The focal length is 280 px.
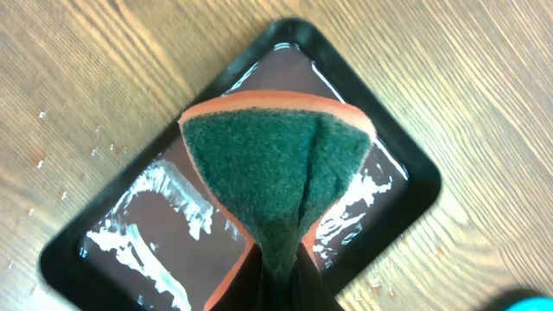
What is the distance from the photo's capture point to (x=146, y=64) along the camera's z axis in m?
0.23

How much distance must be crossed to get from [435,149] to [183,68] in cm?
23.6

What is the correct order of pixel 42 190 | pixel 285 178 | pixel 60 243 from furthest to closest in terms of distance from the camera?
1. pixel 42 190
2. pixel 60 243
3. pixel 285 178

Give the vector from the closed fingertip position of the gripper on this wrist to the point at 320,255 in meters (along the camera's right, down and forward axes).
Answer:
(0.040, 0.057, 0.162)

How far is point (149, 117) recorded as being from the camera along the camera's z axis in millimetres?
234

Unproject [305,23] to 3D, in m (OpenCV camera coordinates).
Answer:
(0.021, -0.100, 0.210)

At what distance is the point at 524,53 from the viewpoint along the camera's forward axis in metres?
0.26

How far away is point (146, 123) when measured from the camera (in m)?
0.23

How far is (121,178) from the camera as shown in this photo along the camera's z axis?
22.6 cm

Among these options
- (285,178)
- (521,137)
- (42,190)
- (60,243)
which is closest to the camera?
(285,178)

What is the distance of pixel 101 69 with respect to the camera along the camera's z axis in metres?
0.23

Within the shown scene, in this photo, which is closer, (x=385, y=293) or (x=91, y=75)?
(x=91, y=75)

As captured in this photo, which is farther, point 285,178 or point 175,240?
point 175,240

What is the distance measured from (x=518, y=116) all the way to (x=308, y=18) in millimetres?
219

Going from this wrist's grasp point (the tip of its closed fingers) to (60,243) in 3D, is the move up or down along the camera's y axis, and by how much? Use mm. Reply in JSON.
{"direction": "down", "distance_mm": 32}

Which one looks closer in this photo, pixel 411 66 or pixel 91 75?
pixel 91 75

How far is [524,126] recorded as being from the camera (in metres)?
0.27

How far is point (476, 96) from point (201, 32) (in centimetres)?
25.3

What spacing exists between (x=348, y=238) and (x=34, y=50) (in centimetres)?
30.7

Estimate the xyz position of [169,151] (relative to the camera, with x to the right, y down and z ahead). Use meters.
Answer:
(-0.091, -0.004, 0.236)

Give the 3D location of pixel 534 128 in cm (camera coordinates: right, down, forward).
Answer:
(24.6, -2.7, 26.6)

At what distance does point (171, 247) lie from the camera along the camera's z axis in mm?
246

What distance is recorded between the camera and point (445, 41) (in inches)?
9.83

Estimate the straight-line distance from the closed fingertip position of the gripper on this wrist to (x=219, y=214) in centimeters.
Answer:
16.0

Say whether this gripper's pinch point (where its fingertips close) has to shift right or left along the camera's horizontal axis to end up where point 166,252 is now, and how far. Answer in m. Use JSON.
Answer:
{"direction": "left", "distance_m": 0.097}

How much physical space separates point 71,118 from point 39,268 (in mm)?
116

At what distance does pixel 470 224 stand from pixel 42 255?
1.190 feet
